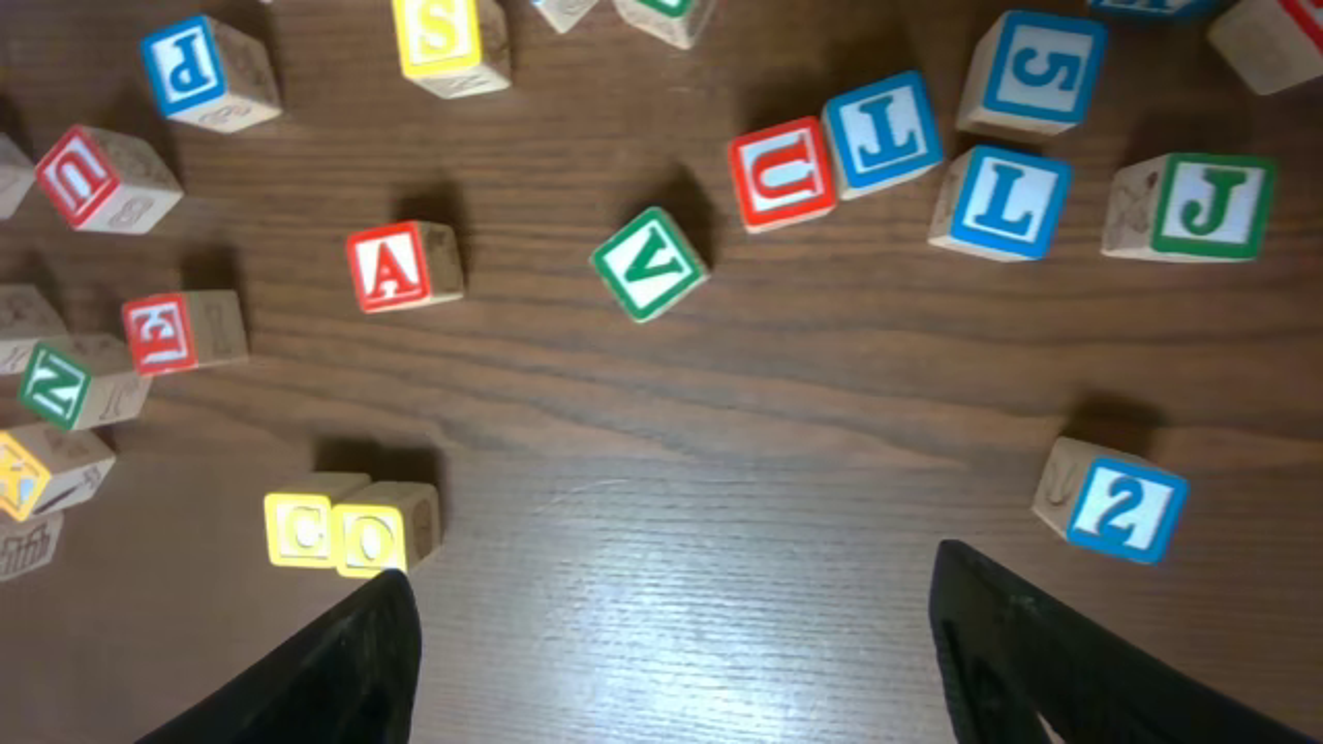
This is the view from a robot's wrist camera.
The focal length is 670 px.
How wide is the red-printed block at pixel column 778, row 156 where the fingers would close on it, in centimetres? ~3.1 cm
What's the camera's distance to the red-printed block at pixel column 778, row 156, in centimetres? ~21.8 cm
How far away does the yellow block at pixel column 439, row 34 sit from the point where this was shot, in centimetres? ~23.1 cm
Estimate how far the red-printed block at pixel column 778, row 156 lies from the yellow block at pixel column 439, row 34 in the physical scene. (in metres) ~0.125 m
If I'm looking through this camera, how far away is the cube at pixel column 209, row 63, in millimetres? ~247 mm
